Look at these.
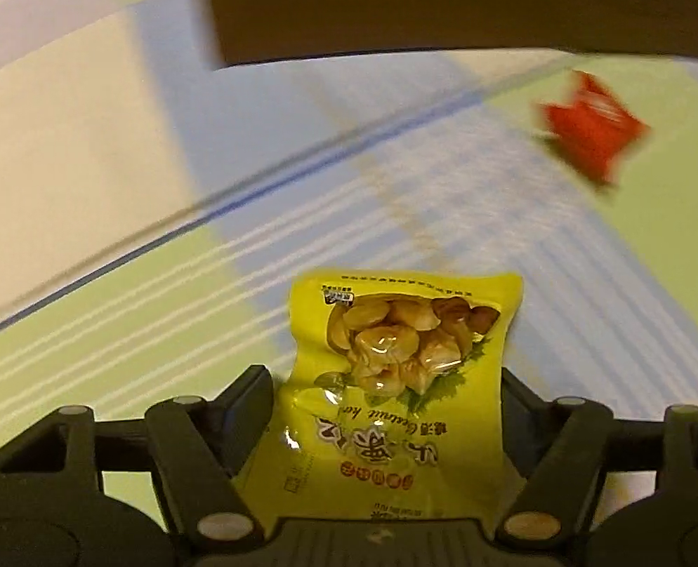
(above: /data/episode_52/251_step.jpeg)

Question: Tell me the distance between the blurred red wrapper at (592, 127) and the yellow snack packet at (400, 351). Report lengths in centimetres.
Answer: 14

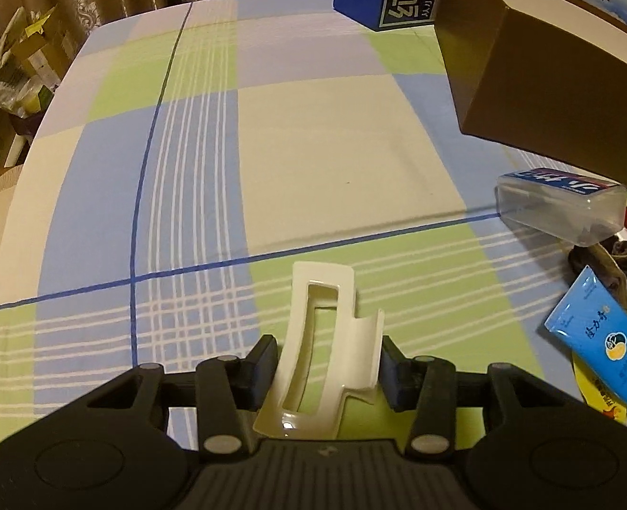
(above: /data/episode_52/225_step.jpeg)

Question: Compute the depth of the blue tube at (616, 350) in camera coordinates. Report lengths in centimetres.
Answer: 15

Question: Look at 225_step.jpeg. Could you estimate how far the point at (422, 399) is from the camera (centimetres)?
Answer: 8

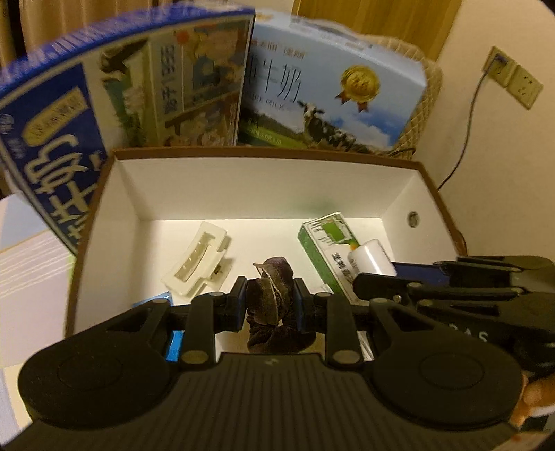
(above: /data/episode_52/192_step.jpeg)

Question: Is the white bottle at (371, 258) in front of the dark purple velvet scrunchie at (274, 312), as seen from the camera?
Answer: no

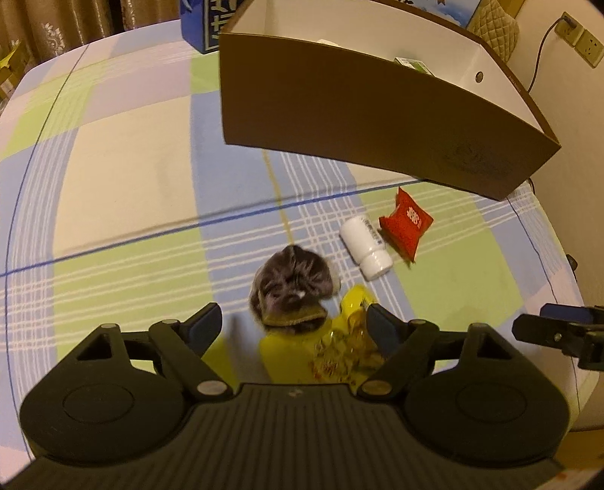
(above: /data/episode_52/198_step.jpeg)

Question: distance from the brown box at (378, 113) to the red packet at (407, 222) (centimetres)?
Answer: 9

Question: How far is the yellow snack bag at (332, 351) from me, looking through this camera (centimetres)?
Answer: 18

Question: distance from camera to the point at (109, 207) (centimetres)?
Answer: 21

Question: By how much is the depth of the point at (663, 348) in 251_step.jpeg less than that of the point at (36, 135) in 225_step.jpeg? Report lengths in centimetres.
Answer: 8

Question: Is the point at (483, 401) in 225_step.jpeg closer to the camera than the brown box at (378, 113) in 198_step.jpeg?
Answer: yes

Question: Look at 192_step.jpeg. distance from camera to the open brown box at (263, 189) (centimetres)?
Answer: 28

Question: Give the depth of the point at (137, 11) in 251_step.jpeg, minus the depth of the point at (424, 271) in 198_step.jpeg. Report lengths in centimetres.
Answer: 4

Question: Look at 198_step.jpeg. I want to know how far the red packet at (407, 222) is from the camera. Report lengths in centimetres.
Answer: 22

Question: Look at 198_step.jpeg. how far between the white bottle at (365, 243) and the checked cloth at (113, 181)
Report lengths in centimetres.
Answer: 23

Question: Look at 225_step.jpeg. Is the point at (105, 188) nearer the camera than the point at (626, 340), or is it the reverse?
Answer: point at (626, 340)

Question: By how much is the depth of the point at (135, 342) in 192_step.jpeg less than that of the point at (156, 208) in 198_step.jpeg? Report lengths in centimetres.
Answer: 16

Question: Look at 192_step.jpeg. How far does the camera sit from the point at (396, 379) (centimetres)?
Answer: 5

